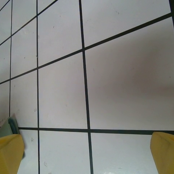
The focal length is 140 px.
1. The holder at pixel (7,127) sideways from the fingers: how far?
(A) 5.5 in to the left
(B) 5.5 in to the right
A
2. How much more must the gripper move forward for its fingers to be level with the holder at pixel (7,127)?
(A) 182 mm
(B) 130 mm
B
